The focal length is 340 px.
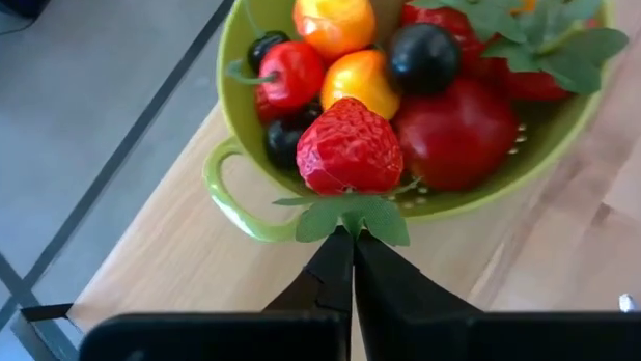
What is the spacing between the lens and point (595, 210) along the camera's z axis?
0.289m

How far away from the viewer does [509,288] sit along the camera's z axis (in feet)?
0.954

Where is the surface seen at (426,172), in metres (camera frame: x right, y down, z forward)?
(0.039, -0.003, 0.122)

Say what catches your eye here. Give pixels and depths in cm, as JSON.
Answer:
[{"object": "red strawberry", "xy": [349, 147], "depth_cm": 9.4}, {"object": "green colander bowl", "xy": [213, 175], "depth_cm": 13.2}]

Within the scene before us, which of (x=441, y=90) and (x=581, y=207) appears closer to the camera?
(x=441, y=90)

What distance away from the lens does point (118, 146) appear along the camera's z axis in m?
1.583

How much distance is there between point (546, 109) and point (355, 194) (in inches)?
3.10

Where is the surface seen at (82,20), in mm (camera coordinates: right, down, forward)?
(-1338, -901, 1875)

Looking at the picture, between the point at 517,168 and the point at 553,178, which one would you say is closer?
the point at 517,168

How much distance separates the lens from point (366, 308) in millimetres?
83

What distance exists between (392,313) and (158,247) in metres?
0.199

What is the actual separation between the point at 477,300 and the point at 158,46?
6.126 ft

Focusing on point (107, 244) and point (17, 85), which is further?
point (17, 85)

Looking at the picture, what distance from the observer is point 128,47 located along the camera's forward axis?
1.744m

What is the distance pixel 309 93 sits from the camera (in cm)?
13.3

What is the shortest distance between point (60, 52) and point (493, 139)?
2405 mm

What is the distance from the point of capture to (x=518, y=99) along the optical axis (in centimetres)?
11.9

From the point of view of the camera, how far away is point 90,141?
1.646 meters
